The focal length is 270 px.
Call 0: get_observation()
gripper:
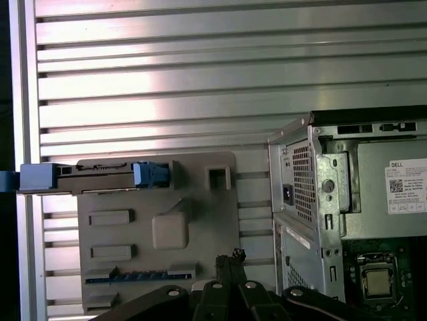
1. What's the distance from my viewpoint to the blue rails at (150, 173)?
about 221 mm
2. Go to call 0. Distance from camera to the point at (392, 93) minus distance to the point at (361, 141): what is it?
about 162 mm
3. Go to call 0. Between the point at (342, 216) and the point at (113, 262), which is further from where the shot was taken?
the point at (113, 262)
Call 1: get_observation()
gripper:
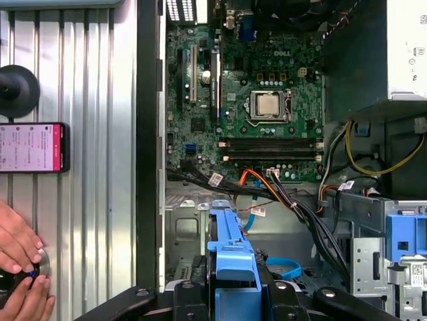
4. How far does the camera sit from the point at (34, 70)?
about 422 mm
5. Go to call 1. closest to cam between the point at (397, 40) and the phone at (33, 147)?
the point at (397, 40)
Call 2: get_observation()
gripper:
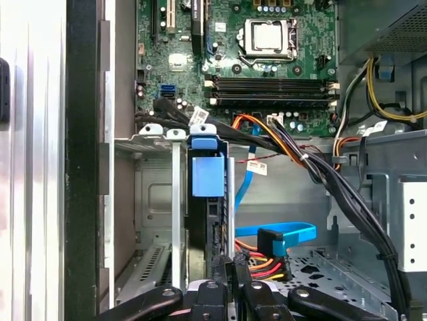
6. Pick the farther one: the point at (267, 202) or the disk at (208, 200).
the point at (267, 202)
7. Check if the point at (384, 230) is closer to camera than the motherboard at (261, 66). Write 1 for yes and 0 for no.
1
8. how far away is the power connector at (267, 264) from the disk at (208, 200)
about 59 mm
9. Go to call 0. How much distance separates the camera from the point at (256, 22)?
about 370 mm
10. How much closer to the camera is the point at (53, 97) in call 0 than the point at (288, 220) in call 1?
58 mm
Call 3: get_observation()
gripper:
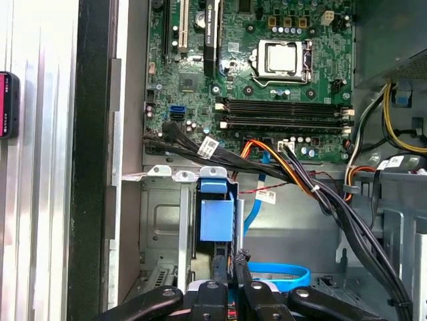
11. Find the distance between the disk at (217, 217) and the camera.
about 169 mm
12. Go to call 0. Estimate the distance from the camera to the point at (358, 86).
about 368 mm
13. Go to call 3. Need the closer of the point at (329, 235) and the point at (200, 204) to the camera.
the point at (200, 204)
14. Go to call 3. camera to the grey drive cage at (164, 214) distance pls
about 320 mm
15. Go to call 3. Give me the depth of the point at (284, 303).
about 106 mm
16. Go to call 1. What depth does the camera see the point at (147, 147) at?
about 252 mm
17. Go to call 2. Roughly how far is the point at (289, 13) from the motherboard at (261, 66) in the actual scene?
about 77 mm
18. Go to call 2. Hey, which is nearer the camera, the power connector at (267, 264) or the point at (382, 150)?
the power connector at (267, 264)
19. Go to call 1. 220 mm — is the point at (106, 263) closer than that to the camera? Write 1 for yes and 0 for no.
0
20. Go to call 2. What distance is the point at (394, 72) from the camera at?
about 341 mm
